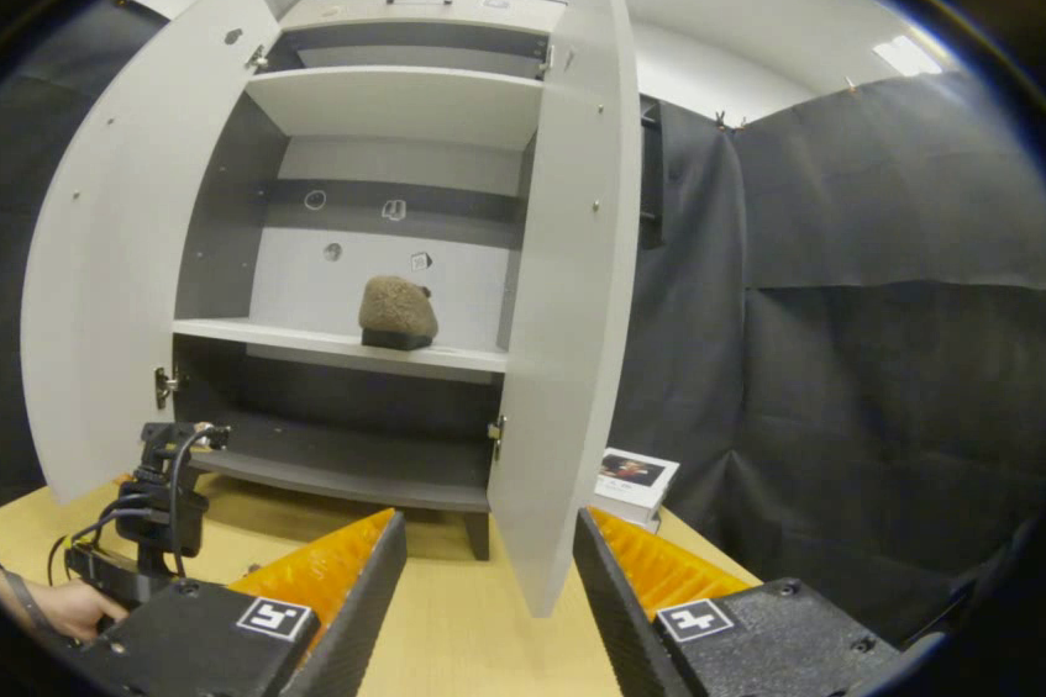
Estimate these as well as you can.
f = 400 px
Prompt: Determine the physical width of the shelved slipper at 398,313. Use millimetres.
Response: 83 mm

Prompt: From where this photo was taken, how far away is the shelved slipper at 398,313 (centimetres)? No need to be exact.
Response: 40 cm

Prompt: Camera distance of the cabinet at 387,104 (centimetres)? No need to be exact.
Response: 50 cm

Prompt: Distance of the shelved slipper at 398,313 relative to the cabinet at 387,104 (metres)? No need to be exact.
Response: 0.44 m

